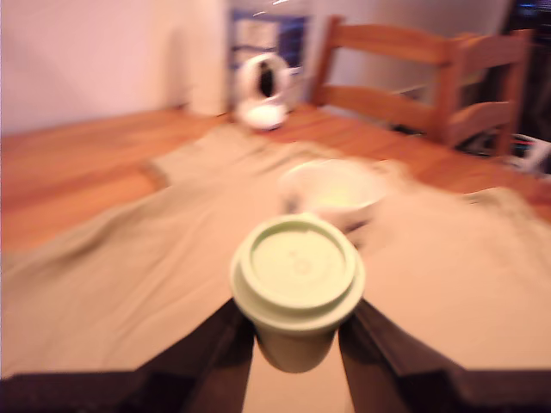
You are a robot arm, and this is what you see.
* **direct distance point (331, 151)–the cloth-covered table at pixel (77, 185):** 33.2 centimeters
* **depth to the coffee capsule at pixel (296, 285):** 9.2 centimeters
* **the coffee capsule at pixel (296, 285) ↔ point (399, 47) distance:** 82.1 centimeters
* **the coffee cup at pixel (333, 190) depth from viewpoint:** 37.4 centimeters
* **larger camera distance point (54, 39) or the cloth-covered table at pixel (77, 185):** point (54, 39)
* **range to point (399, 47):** 79.6 centimeters
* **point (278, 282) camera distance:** 9.3 centimeters
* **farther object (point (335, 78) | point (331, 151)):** point (335, 78)
